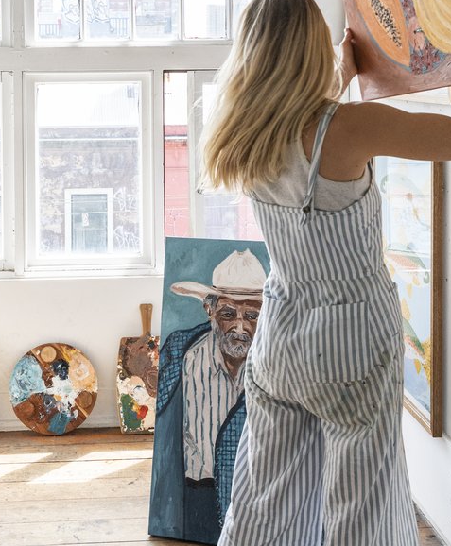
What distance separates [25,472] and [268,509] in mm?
1851

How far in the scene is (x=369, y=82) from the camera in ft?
8.28

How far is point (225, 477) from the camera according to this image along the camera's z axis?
306cm

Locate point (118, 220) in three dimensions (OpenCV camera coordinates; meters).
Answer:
(-0.49, -0.24, 4.33)

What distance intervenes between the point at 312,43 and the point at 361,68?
681 mm

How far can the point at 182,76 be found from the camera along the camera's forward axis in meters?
4.27

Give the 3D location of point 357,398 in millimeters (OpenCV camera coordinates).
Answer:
(269, 256, 1984)

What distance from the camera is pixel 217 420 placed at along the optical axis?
10.0 ft

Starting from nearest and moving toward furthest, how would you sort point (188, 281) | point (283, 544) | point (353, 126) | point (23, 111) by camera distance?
point (353, 126) < point (283, 544) < point (188, 281) < point (23, 111)

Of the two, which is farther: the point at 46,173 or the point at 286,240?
the point at 46,173

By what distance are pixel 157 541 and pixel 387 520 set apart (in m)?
1.31

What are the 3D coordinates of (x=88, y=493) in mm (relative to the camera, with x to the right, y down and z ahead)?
(-511, 819, 3555)

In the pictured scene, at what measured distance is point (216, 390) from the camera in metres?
3.06

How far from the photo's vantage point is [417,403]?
334 cm

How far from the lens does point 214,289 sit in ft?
10.2

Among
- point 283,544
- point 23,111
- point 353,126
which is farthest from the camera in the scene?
point 23,111

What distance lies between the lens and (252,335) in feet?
10.0

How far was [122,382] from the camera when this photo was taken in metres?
4.21

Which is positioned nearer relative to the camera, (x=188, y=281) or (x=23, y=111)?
(x=188, y=281)

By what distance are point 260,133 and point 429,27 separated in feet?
2.01

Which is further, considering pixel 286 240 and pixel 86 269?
pixel 86 269

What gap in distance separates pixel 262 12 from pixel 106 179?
2481 millimetres

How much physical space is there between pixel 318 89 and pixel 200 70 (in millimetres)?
2435
